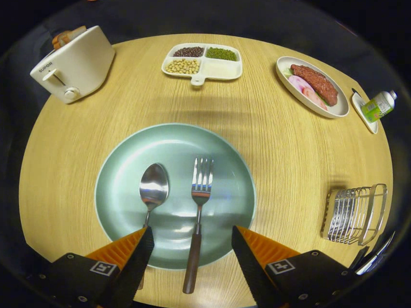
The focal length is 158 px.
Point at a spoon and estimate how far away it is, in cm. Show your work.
Position in the image: (153, 187)
Edge pixels: (140, 196), (168, 193)
Span in pixels = √((168 − 140)² + (196 − 193)²) = 28 px
Actual span ≈ 3.7 cm
Distance from the camera = focal length × actual span / span in pixels = 158 × 3.7 / 28 = 20.9 cm
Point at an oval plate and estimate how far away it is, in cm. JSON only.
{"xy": [313, 85], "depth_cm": 22.4}
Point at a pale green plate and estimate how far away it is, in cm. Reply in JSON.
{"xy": [121, 180], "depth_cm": 20.5}
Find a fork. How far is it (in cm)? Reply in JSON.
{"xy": [198, 199], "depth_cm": 19.6}
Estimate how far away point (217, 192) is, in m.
0.199
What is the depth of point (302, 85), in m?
0.228
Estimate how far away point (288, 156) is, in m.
0.215
